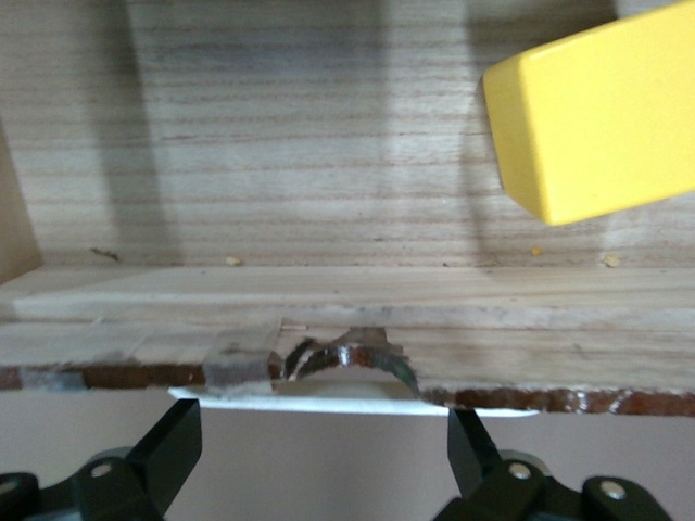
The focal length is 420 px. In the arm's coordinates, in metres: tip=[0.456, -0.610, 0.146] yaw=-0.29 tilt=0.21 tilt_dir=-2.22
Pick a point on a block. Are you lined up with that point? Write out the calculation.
Block: pixel (592, 107)
Where the gripper would land: (334, 374)
Gap right in the picture ~ 0.078 m
Gap up in the picture ~ 0.114 m
Picture right, in the arm's axes = (cos(yaw), sin(yaw)) = (cos(-0.29), sin(-0.29)) = (0.958, -0.286)
Picture up, in the arm's axes = (-sin(yaw), cos(yaw)) = (0.286, 0.958)
Move = gap right * picture right + gap up * picture up = 0.078 * (0.958, -0.286) + 0.114 * (0.286, 0.958) = (0.107, 0.087) m
Goal = tip + move = (0.456, -0.610) + (0.107, 0.087) = (0.563, -0.523) m
Length of the move = sqrt(0.107**2 + 0.087**2) = 0.138 m
Lined up (within 0.02 m)? 0.138 >= 0.02, so no
